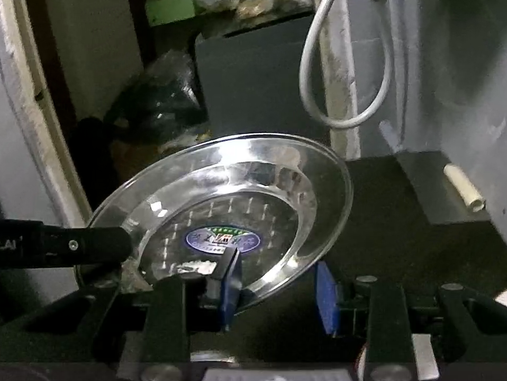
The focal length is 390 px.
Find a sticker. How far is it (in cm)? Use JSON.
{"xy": [208, 239], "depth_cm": 20.2}
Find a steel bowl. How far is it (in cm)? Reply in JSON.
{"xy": [270, 194], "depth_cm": 21.4}
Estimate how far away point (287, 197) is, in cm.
20.8
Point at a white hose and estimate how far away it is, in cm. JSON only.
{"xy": [323, 15], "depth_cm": 63.8}
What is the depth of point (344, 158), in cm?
91.3
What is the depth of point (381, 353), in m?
0.061
